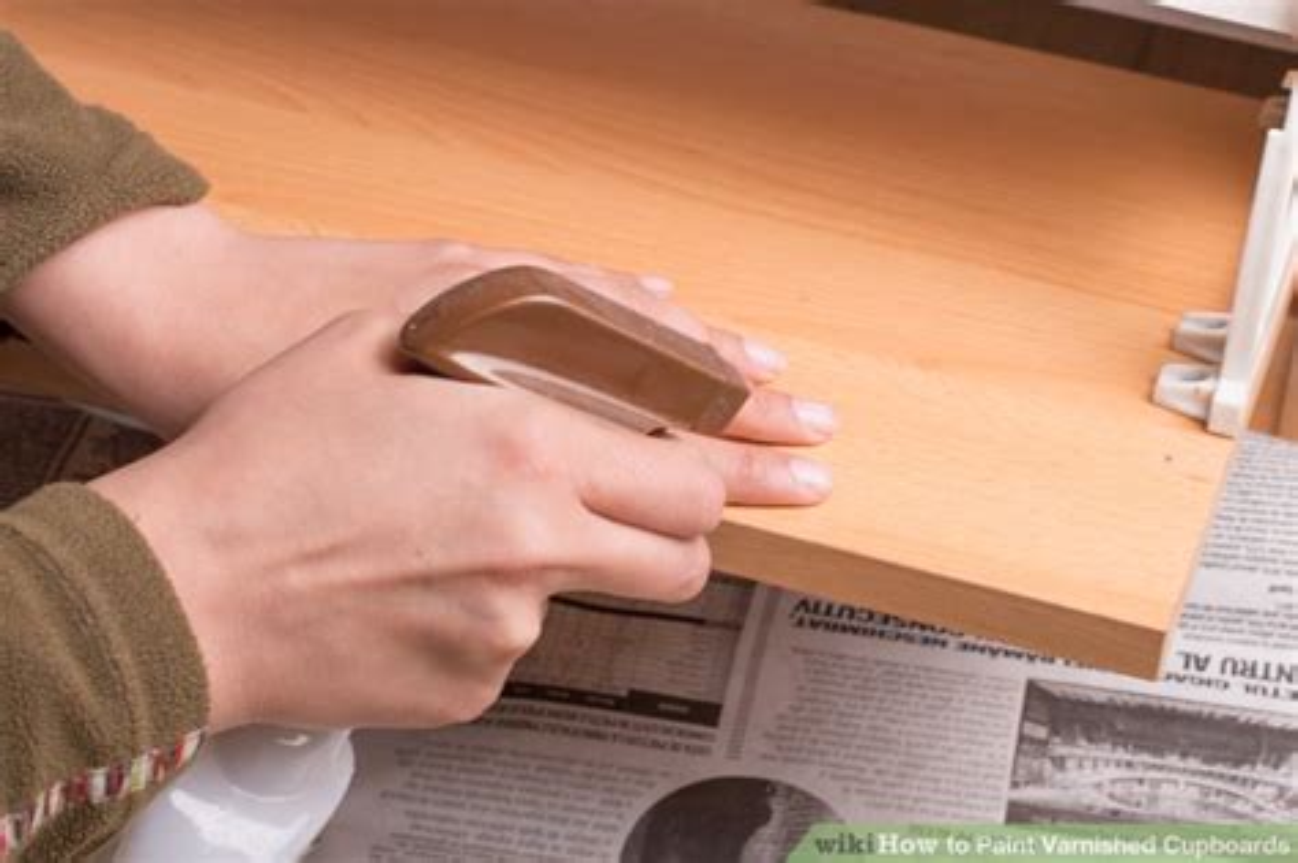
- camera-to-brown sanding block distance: 67 cm
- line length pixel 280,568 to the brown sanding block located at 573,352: 8 cm
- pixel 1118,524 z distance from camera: 69 cm
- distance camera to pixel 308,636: 68 cm
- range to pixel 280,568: 67 cm
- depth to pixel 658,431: 70 cm
